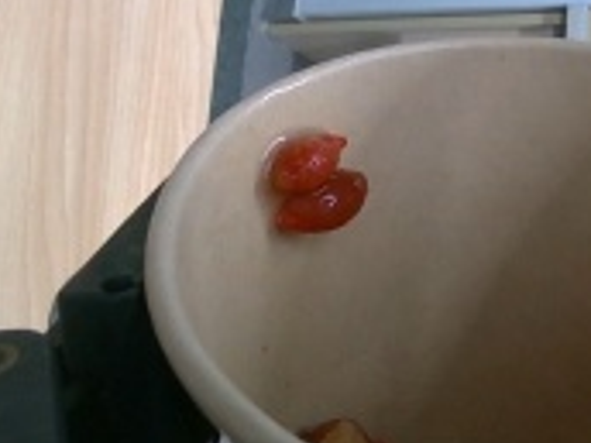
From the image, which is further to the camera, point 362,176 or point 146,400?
point 362,176

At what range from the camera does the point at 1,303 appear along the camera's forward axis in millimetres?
357

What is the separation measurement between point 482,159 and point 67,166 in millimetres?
301

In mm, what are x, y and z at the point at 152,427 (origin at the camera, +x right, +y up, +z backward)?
(-13, -20, -78)

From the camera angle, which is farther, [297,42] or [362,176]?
[297,42]

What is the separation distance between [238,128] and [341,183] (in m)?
0.017

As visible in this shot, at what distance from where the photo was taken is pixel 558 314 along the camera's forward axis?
12.7cm

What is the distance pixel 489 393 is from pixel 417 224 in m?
0.044

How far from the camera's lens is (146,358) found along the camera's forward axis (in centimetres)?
7.6

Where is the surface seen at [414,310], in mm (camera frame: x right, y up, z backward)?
(20, -15, -128)

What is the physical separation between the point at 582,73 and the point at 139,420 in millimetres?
71

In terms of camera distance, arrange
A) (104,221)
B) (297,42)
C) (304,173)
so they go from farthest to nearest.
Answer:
(297,42) → (104,221) → (304,173)

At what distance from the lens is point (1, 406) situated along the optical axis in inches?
2.59

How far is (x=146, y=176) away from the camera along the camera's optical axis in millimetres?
433

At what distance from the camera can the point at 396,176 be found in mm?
110

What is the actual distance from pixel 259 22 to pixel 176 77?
1.223 meters

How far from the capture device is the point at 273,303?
99 mm

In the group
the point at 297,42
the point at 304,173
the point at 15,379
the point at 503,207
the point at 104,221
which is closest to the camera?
the point at 15,379

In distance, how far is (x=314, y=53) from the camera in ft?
5.755

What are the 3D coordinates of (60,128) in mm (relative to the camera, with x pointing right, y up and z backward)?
(-109, 45, -376)

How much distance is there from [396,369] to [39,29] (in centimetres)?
28.7

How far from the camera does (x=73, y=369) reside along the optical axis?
0.250ft
